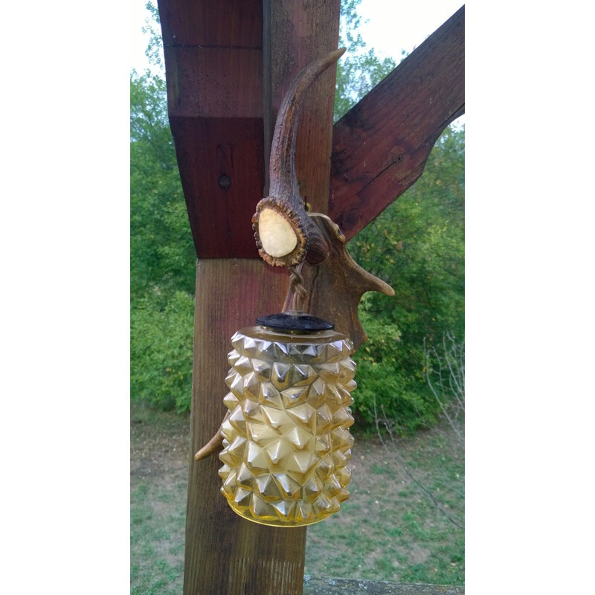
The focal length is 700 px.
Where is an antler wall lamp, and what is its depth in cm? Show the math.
Position in the image: (291, 357)
Opposite edges: (280, 524), (314, 63)
Size in pixels = sqrt((314 - 280)^2 + (524 - 63)^2) = 462 px
Real size ≈ 52.5 cm
Distance = focal length * real size / size in pixels = 700 * 52.5 / 462 = 79.5 cm
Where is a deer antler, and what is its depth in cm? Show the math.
Position in the image: (283, 196)
Opposite edges: (282, 265), (304, 68)
Size in pixels = sqrt((304 - 282)^2 + (265 - 68)^2) = 198 px
Real size ≈ 22.7 cm
Distance = focal length * real size / size in pixels = 700 * 22.7 / 198 = 80.3 cm
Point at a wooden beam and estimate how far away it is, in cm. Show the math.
Position in the image: (397, 129)
Opposite edges: (337, 222), (464, 8)
Size in pixels = sqrt((464 - 337)^2 + (222 - 8)^2) = 249 px
Real size ≈ 33.8 cm
Distance = focal length * real size / size in pixels = 700 * 33.8 / 249 = 95.0 cm
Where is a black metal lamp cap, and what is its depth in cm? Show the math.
Position in the image: (294, 322)
Opposite edges: (256, 320), (334, 325)
Size in pixels = sqrt((334 - 256)^2 + (325 - 320)^2) = 78 px
Real size ≈ 8.9 cm
Distance = focal length * real size / size in pixels = 700 * 8.9 / 78 = 79.9 cm
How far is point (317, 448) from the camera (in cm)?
78.8
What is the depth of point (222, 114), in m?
0.910
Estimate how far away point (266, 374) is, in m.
0.781
